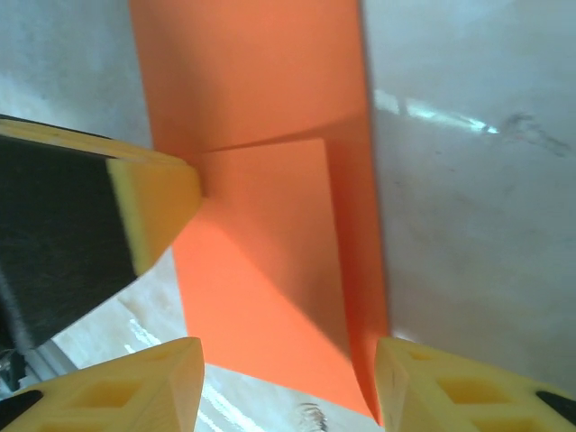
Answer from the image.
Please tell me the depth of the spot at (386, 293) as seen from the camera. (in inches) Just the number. 4
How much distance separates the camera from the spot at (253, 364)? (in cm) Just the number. 14
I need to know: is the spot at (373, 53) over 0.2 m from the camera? No
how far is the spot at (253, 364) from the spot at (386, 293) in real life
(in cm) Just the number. 7
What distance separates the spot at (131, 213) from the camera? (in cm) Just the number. 9
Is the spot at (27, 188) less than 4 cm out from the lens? No
